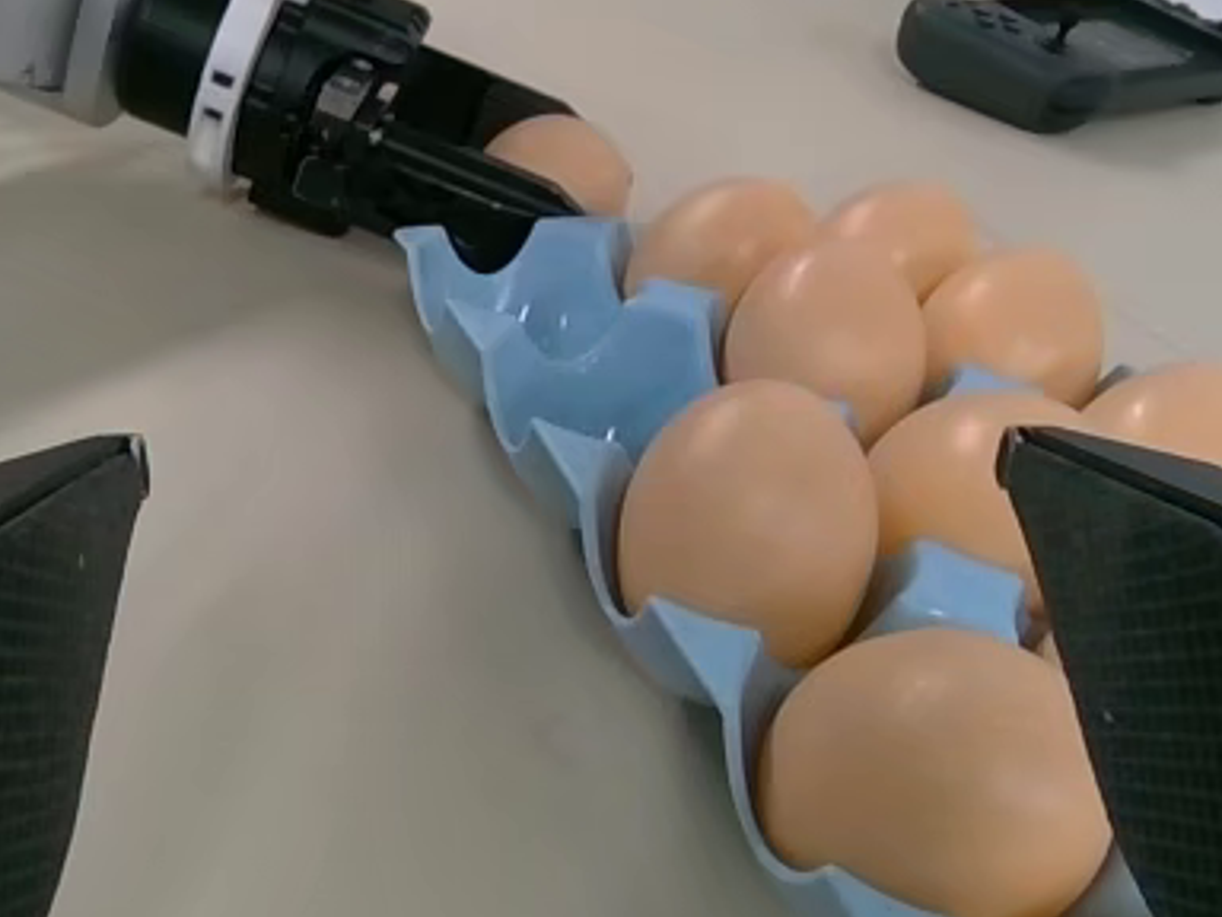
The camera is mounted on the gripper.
open gripper how much for the egg at (x=749, y=520) (inches)? Reply in plain English.
=> Approximately 1.6 in.
